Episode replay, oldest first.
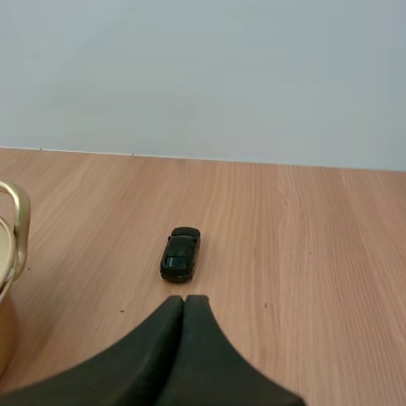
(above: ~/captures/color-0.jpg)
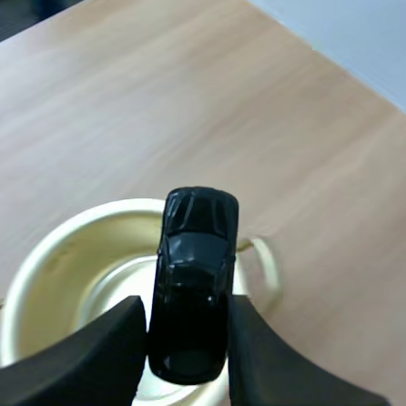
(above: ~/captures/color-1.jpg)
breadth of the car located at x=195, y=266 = 25 mm
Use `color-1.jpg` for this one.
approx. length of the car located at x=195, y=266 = 65 mm
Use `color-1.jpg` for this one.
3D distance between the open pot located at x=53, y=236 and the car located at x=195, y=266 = 189 mm
